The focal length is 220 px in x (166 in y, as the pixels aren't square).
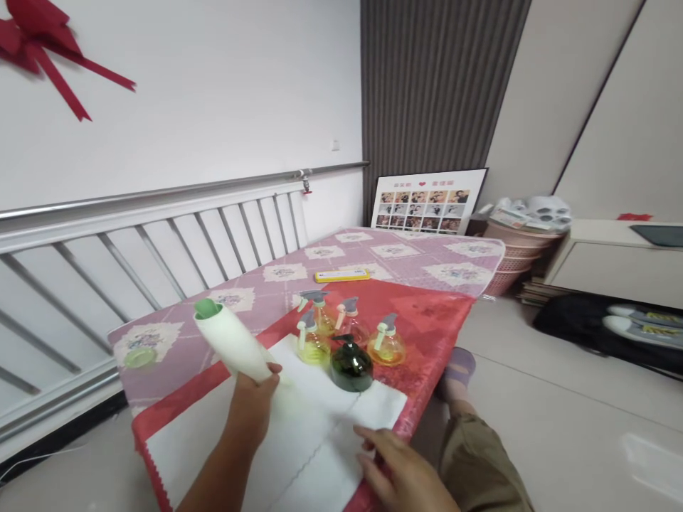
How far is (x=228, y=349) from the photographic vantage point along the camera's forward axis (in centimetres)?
33.8

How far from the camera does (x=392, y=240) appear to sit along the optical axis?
4.308 feet

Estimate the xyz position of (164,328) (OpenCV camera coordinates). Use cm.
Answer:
(-57.9, 32.0, 63.1)

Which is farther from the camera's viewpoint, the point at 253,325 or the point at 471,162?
the point at 471,162

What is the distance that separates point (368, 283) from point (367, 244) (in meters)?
0.45

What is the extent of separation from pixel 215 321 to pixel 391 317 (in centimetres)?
34.9

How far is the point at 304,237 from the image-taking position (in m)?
1.31

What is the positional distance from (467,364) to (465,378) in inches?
2.33

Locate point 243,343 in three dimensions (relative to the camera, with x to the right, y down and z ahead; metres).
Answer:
(-0.165, 0.197, 0.352)

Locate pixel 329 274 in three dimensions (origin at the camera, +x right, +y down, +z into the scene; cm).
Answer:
(-5.3, 9.7, 92.0)

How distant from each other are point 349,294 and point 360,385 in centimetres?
41.5

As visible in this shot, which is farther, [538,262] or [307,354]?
[538,262]

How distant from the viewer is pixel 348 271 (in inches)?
36.89

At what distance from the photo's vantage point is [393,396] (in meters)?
0.45

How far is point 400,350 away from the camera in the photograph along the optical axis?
0.53 metres

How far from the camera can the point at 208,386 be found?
460 millimetres

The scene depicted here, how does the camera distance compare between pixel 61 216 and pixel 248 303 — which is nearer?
pixel 61 216

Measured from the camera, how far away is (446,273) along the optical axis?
0.94m

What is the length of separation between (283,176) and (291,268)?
0.58 meters

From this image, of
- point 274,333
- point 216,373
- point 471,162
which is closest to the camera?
point 216,373

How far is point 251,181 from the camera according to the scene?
88.3 cm

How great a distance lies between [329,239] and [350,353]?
1025mm

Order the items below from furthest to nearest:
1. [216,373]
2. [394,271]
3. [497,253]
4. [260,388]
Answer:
[497,253] → [394,271] → [216,373] → [260,388]
